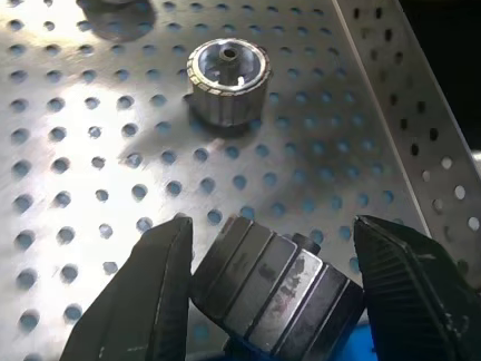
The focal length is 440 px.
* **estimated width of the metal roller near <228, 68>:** 3.4 centimetres.
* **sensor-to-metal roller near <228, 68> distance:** 19.9 centimetres.
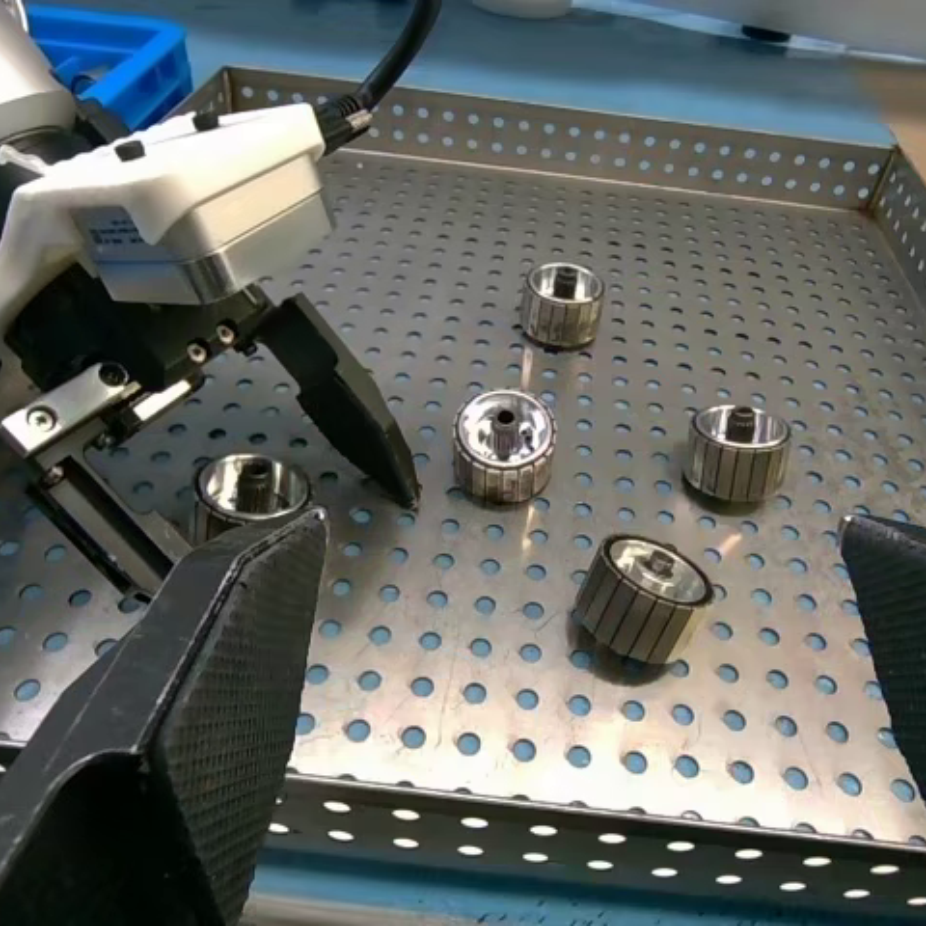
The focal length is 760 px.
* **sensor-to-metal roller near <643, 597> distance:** 20.8 centimetres.
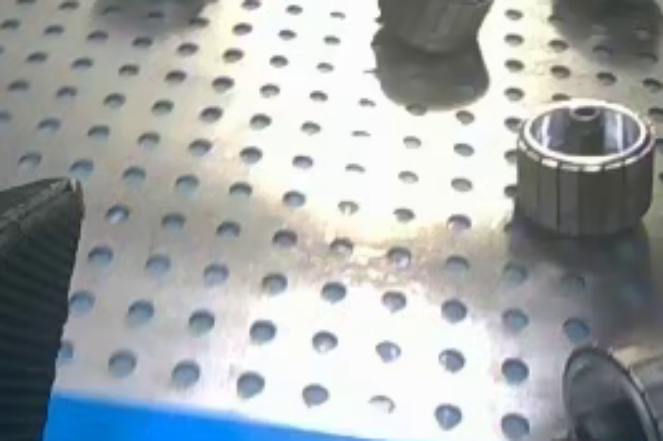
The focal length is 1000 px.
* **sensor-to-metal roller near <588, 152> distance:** 27.4 centimetres.
